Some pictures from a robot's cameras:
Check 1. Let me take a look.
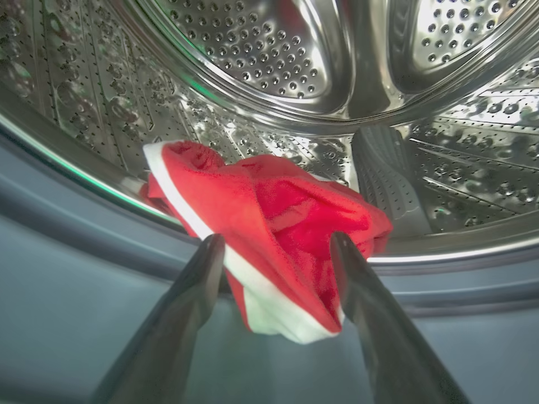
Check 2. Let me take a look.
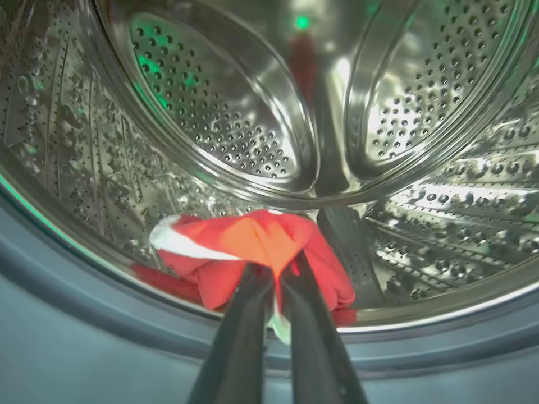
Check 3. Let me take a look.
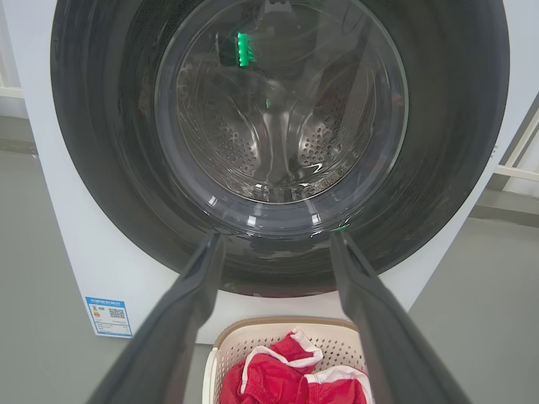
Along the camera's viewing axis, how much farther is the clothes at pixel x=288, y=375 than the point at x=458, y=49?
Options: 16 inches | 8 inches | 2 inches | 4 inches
8 inches
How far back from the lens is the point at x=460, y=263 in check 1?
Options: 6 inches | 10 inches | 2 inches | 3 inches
6 inches
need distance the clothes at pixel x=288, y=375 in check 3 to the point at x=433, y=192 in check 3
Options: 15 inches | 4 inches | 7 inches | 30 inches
15 inches
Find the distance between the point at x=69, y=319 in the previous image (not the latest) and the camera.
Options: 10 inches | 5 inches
5 inches
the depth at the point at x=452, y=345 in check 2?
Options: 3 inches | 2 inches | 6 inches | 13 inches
6 inches
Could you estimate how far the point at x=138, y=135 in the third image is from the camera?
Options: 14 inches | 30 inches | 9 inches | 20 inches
14 inches
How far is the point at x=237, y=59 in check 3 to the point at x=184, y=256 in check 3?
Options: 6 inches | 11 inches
11 inches
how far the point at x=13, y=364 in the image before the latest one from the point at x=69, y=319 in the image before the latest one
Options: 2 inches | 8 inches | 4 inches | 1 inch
1 inch
